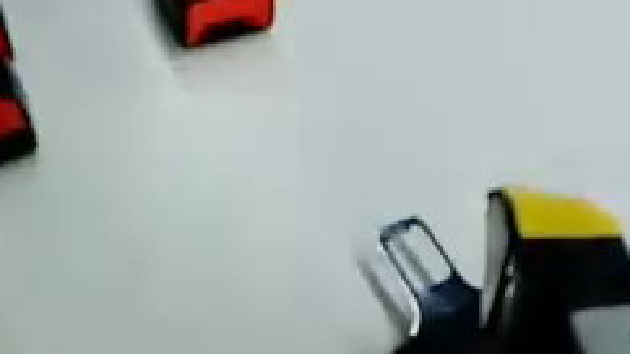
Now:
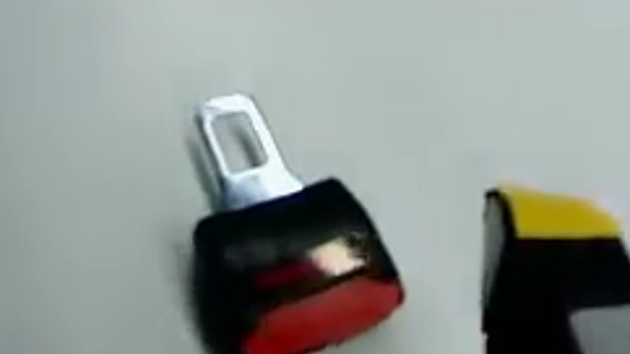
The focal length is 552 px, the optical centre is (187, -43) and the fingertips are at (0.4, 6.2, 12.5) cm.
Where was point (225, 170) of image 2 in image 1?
[415, 290]
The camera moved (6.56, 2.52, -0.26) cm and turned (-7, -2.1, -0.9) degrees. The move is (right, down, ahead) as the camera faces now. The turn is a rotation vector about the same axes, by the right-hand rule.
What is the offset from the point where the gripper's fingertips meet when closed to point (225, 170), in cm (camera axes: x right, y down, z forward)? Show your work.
Match in image 1: (415, 290)
Lens distortion: too large to triangulate
Estimated depth ≈ 16.7 cm
Right of the camera ≈ 1.2 cm
Down from the camera ≈ 6.8 cm
From the fingertips = (right, down, depth) - fingertips = (1.2, 6.8, 16.7) - (0.4, 6.2, 12.5) = (0.8, 0.6, 4.2) cm
Is that point where the fingertips would close? no
